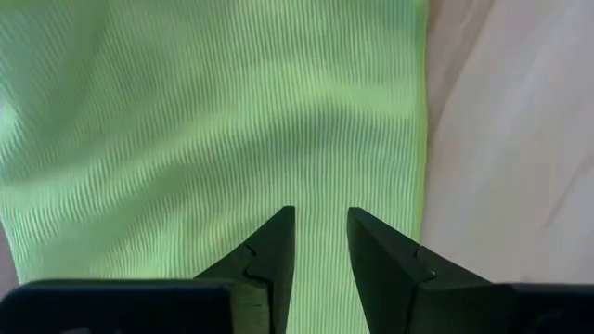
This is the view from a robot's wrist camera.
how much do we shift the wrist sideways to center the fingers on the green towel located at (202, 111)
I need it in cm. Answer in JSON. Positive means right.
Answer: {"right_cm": -5.6}
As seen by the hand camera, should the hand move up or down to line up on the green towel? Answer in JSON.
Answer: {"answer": "up"}
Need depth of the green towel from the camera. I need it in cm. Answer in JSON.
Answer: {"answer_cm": 14.3}
